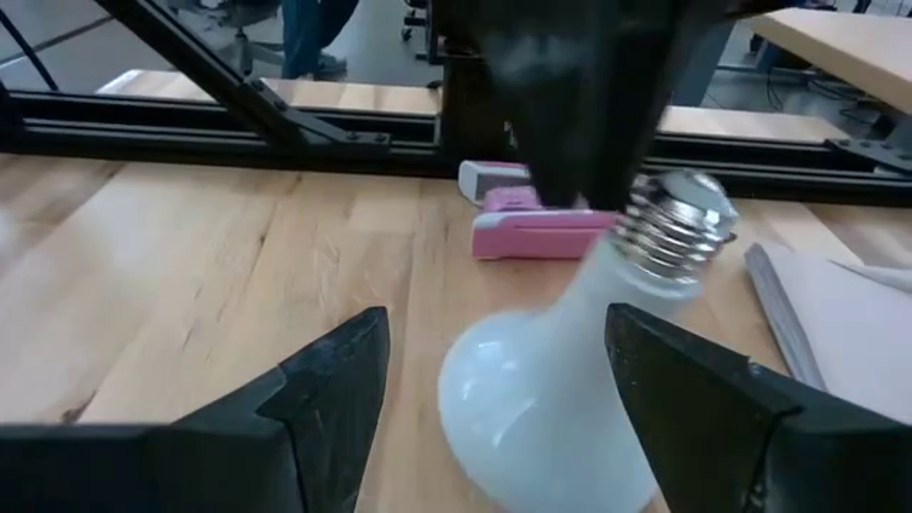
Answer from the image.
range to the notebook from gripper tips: 26.8 cm
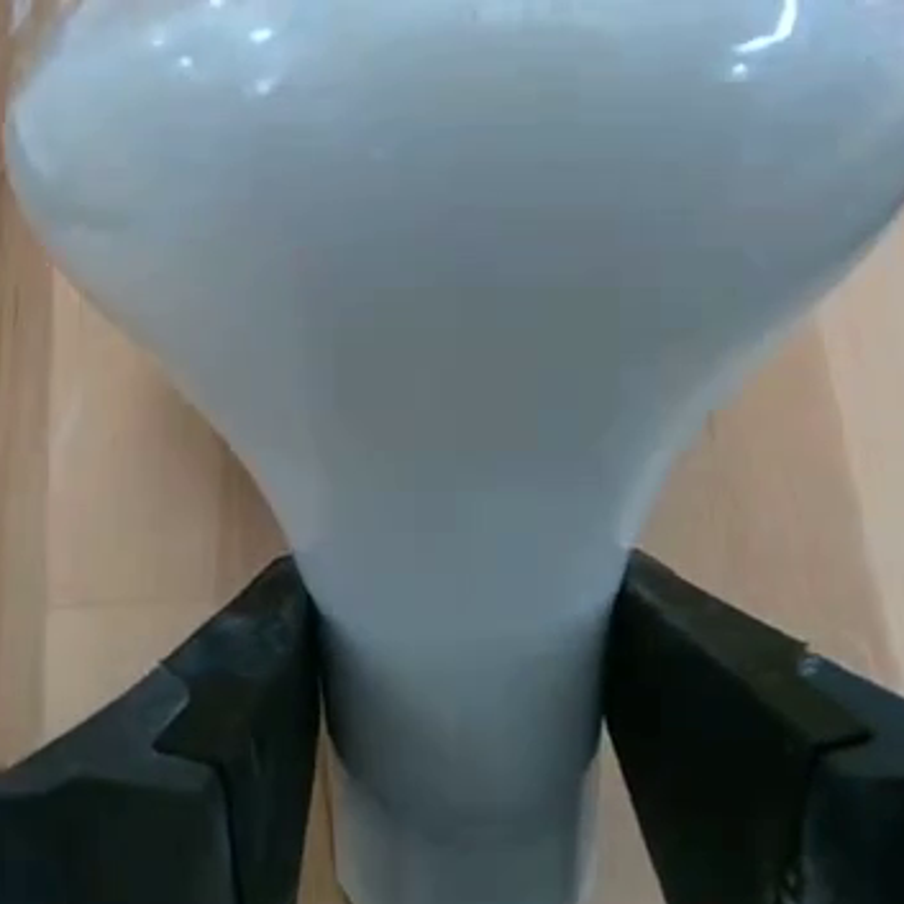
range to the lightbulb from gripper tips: 6.0 cm
